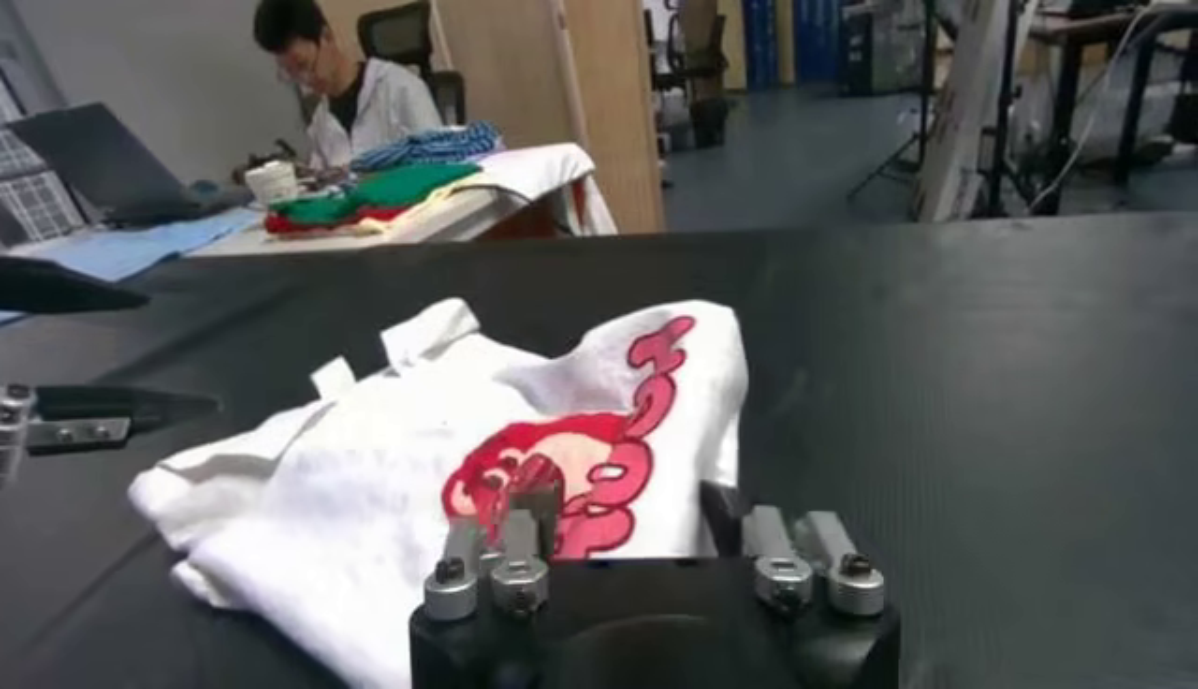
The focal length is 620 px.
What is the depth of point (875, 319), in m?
0.378
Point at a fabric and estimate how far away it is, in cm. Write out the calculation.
Pixel: (452, 145)
Endpoints: (350, 165), (499, 135)
Size in pixels = sqrt((499 - 350)^2 + (165 - 135)^2) = 152 px
Physical size ≈ 29.6 cm
Distance from the camera = focal length * physical size / size in pixels = 620 * 29.6 / 152 = 120.7 cm
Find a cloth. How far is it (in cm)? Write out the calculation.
Pixel: (302, 508)
Endpoints: (196, 595), (741, 352)
Size in pixels = sqrt((741 - 196)^2 + (595 - 352)^2) = 597 px
Physical size ≈ 25.4 cm
Distance from the camera = focal length * physical size / size in pixels = 620 * 25.4 / 597 = 26.4 cm
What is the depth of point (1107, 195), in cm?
249.5
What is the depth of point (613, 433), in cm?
24.7
